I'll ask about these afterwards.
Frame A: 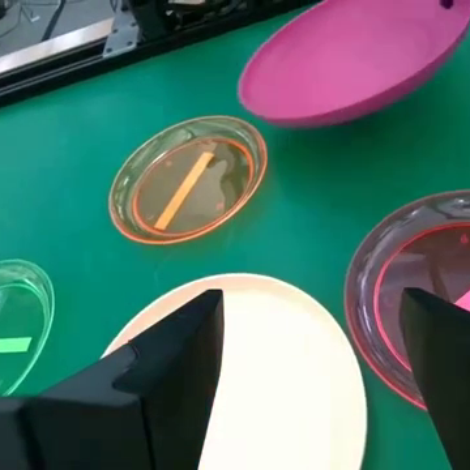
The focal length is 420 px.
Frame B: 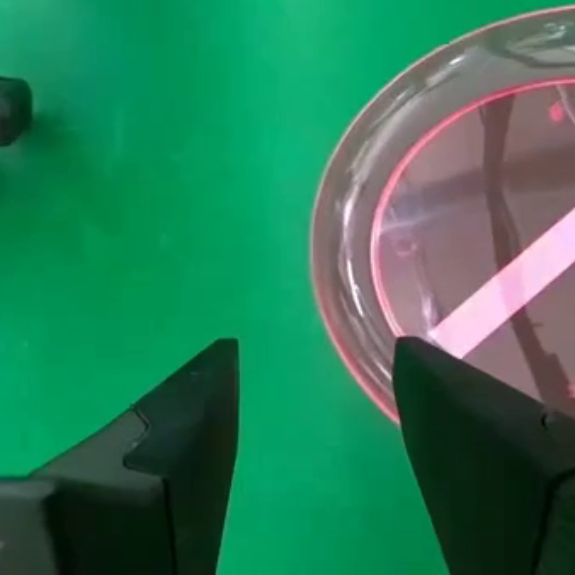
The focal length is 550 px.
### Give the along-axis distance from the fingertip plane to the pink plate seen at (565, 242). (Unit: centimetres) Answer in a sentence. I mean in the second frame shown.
The approach-axis offset between the TCP and the pink plate seen at (565, 242) is 5.5 centimeters.

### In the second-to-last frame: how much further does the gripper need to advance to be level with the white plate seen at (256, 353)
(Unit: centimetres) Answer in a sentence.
Along the gripper's pointing direction, the white plate seen at (256, 353) lies ahead of the fingertips by 13.9 centimeters.

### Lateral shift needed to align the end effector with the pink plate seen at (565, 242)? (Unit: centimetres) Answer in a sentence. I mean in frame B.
Lining my fingers up with the pink plate seen at (565, 242) takes a sideways move of 7.6 centimeters right.

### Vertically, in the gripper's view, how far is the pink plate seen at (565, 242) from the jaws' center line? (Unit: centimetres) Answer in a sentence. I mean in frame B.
Seen from the wrist camera, the pink plate seen at (565, 242) sits off the gripper axis vertically, at 1.0 centimeters up.

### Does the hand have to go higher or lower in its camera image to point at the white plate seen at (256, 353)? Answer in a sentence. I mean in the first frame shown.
Judging by the wrist camera, the tool tip reaches alignment with the white plate seen at (256, 353) by moving down.

